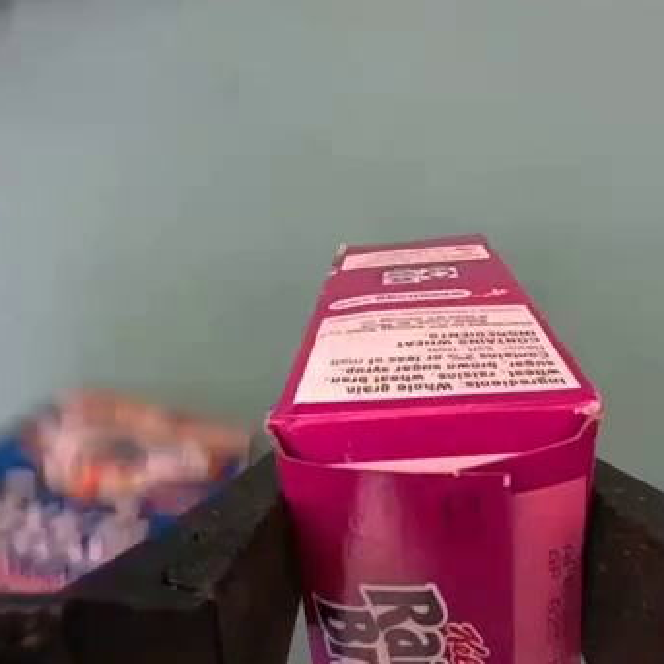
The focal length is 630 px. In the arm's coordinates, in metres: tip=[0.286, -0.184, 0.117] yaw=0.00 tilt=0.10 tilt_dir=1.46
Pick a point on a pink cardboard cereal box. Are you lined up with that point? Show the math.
Pink cardboard cereal box: at (435, 466)
Spot straight below the gripper: (426, 466)
Gap right in the image ~ -0.002 m
Gap up in the image ~ 0.014 m
Image right, in the arm's axes = (cos(yaw), sin(yaw)) = (cos(0.00), sin(0.00)) = (1.000, 0.000)
Image up, in the arm's axes = (-sin(yaw), cos(yaw)) = (0.000, 1.000)
Move = gap right * image right + gap up * image up = -0.002 * (1.000, 0.000) + 0.014 * (0.000, 1.000) = (-0.002, 0.014) m
New position = tip + move = (0.286, -0.184) + (-0.002, 0.014) = (0.284, -0.170) m
Length of the move = sqrt((-0.002)**2 + 0.014**2) = 0.014 m
Lined up (within 0.02 m)? 0.014 < 0.02, so yes
